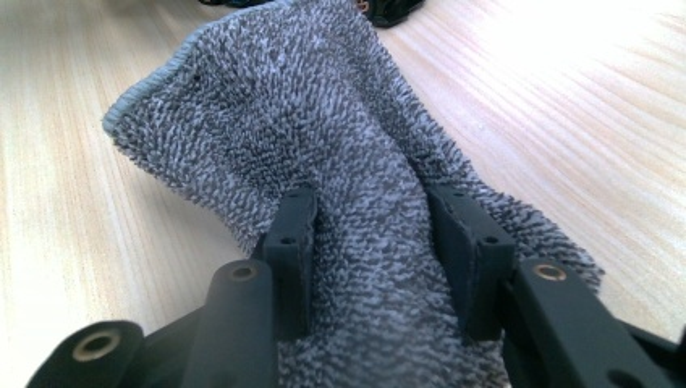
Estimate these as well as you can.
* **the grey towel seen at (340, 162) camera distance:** 10.5 centimetres.
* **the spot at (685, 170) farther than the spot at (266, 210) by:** 2.4 centimetres.
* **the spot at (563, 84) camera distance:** 15.5 centimetres.
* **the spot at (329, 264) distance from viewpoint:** 9.0 centimetres.
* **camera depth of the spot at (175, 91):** 10.9 centimetres.
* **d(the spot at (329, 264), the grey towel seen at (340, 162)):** 3.2 centimetres.
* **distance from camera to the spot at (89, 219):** 12.9 centimetres.
